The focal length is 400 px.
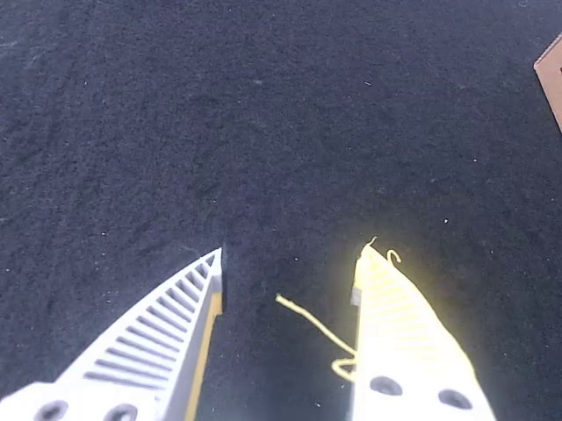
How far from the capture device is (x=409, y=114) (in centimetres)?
23.8

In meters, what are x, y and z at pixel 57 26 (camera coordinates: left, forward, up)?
(0.130, 0.245, 0.110)

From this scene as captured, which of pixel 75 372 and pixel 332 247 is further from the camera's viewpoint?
pixel 332 247

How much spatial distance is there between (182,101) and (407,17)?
171mm

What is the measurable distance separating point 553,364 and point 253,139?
0.179 meters

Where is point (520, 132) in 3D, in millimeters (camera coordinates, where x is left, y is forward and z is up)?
(-149, 239, 44)

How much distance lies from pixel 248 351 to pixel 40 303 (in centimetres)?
8.9

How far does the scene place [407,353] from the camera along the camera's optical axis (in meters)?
0.086

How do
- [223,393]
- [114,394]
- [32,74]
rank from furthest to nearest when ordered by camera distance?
[32,74] > [223,393] > [114,394]

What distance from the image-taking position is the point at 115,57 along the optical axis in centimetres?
23.8

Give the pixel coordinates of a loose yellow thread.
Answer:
(313, 320)

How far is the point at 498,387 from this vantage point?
17.3cm

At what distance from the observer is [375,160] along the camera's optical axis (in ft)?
0.720

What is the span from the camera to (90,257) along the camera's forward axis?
18.0 cm

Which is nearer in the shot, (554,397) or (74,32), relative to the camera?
(554,397)

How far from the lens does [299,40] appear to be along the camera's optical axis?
26.2 cm

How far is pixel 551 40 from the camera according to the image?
0.285 m

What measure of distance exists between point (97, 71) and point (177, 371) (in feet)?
0.664
